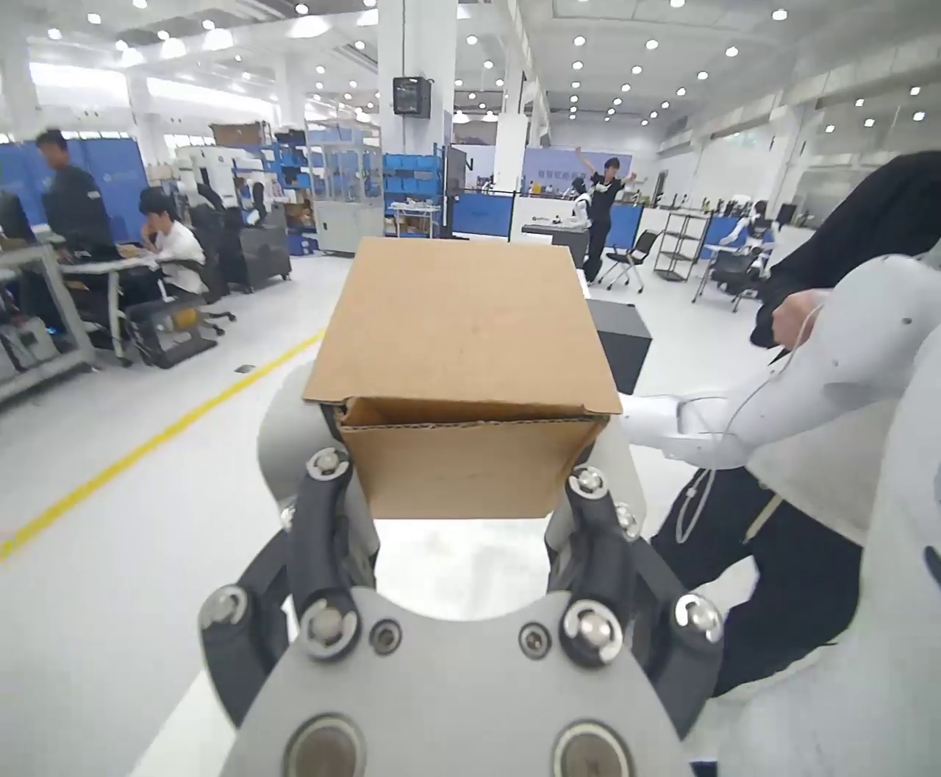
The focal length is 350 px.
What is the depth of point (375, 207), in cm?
551.4
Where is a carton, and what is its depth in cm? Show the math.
Location: (459, 339)
Opposite edges: (308, 378), (612, 378)
Span in the image = 612 - 308 = 304 px
Physical span: about 8.5 cm
Depth = focal length * physical span / span in the image = 350 * 8.5 / 304 = 9.8 cm
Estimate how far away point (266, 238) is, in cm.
389.9
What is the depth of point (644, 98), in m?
6.306
